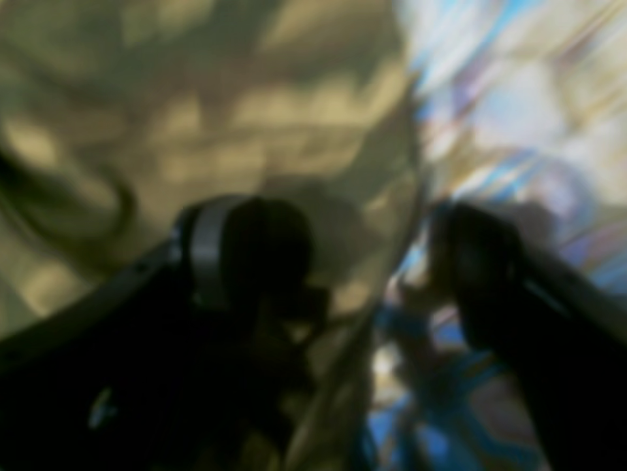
spatial distance the spot at (379, 383) to the T-shirt at (160, 98) (inches) = 4.5
the T-shirt at (160, 98) observed depth (inches) = 4.6
Distance (the spot at (190, 154), the spot at (270, 340)) (inches) = 2.6
the spot at (379, 383) depth from viewpoint (inches) = 4.5
line length the spot at (481, 125) to the spot at (562, 43) (inches) = 1.5
the spot at (270, 340) distance from lens (inches) = 4.7
line length the spot at (487, 425) to the spot at (153, 90) (inches) = 6.5
